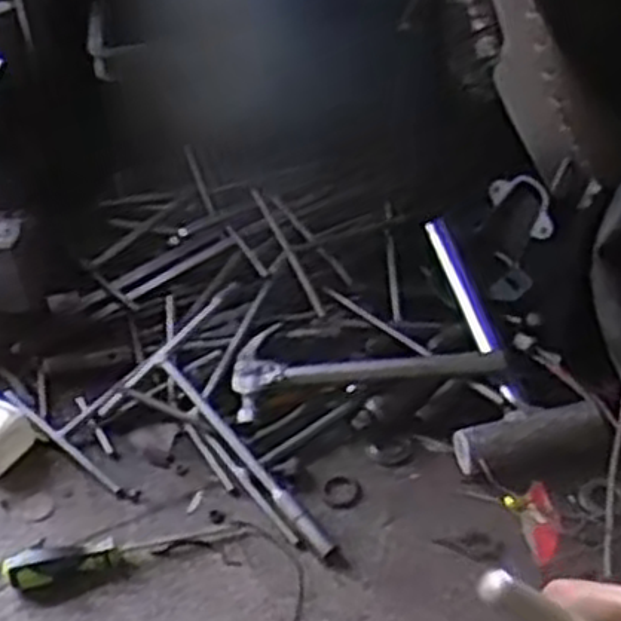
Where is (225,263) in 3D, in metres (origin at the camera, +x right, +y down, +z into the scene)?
(-0.106, -0.058, 1.288)

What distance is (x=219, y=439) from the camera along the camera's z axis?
3.596ft

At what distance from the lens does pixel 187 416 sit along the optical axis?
112.0 cm

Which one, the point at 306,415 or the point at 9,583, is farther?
the point at 306,415

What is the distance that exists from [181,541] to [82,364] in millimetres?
286

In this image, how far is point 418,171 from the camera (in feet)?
4.36

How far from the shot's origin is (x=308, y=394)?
1.11 meters

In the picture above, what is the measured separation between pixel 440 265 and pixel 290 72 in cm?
32.3

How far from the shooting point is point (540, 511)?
1029 millimetres

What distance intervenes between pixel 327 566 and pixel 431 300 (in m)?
0.38

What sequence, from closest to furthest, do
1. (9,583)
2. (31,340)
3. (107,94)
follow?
1. (9,583)
2. (31,340)
3. (107,94)

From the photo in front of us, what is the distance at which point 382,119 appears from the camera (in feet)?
4.31

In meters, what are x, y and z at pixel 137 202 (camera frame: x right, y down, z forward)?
(-0.230, -0.143, 1.376)

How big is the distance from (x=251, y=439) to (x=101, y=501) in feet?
0.55

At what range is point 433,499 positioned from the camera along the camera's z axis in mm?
1046

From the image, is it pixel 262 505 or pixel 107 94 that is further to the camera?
pixel 107 94

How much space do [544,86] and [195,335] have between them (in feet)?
1.54

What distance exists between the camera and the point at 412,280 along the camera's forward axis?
4.179 ft

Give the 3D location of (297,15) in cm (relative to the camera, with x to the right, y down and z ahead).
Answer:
(-1.6, -37.3, 131.9)

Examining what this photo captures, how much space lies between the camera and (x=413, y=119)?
132.8cm

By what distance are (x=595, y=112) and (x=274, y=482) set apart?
1.607 feet

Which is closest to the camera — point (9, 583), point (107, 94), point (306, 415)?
point (9, 583)
